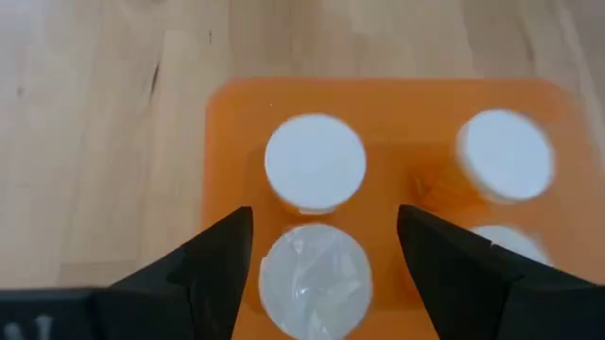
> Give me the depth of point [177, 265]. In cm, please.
6.4cm.
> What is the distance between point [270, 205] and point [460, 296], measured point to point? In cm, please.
13.1cm.
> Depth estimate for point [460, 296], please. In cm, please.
7.5cm.
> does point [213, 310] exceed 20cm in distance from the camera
No.
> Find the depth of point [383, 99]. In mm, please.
218mm.
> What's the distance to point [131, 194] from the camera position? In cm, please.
19.0cm.
